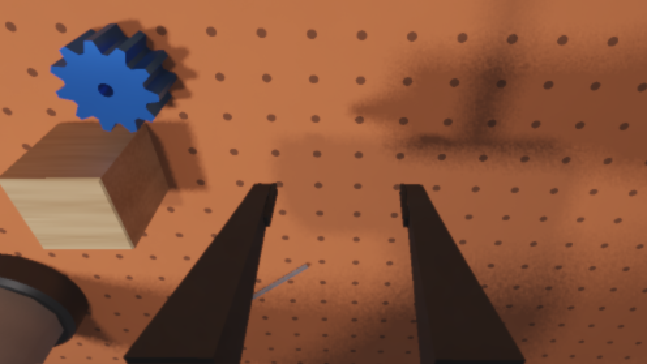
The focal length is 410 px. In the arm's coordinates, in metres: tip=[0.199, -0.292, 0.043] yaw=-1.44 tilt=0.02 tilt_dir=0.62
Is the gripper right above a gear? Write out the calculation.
Gear: pixel (116, 70)
Going straight down, the gripper lands at: (344, 113)
Offset right in the picture ≈ -0.097 m
Offset up in the picture ≈ 0.033 m
Picture right, in the arm's axes = (cos(yaw), sin(yaw)) = (cos(-1.44), sin(-1.44)) = (0.130, -0.991)
Picture up, in the arm's axes = (-sin(yaw), cos(yaw)) = (0.991, 0.130)
Move = offset right × picture right + offset up × picture up = -0.097 × (0.130, -0.991) + 0.033 × (0.991, 0.130) = (0.020, 0.100) m
New position = tip + move = (0.199, -0.292) + (0.020, 0.100) = (0.219, -0.192) m
Length of the move = √(0.020² + 0.100²) = 0.102 m
Lined up (within 0.02 m)? 0.102 ≥ 0.02, so no
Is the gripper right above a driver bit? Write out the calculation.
Driver bit: pixel (280, 280)
Going straight down, the gripper lands at: (344, 113)
Offset right in the picture ≈ -0.046 m
Offset up in the picture ≈ -0.134 m
Picture right, in the arm's axes = (cos(yaw), sin(yaw)) = (cos(-1.44), sin(-1.44)) = (0.130, -0.991)
Picture up, in the arm's axes = (-sin(yaw), cos(yaw)) = (0.991, 0.130)
Move = offset right × picture right + offset up × picture up = -0.046 × (0.130, -0.991) + (-0.134) × (0.991, 0.130) = (-0.139, 0.028) m
New position = tip + move = (0.199, -0.292) + (-0.139, 0.028) = (0.060, -0.264) m
Length of the move = √((-0.139)² + 0.028²) = 0.142 m
Lined up (within 0.02 m)? 0.142 ≥ 0.02, so no
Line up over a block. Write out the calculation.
Block: pixel (88, 187)
Going straight down, the gripper lands at: (344, 113)
Offset right in the picture ≈ -0.111 m
Offset up in the picture ≈ -0.011 m
Picture right, in the arm's axes = (cos(yaw), sin(yaw)) = (cos(-1.44), sin(-1.44)) = (0.130, -0.991)
Picture up, in the arm's axes = (-sin(yaw), cos(yaw)) = (0.991, 0.130)
Move = offset right × picture right + offset up × picture up = -0.111 × (0.130, -0.991) + (-0.011) × (0.991, 0.130) = (-0.025, 0.109) m
New position = tip + move = (0.199, -0.292) + (-0.025, 0.109) = (0.174, -0.183) m
Length of the move = √((-0.025)² + 0.109²) = 0.112 m
Lined up to begin with (within 0.02 m)? 0.112 ≥ 0.02, so no
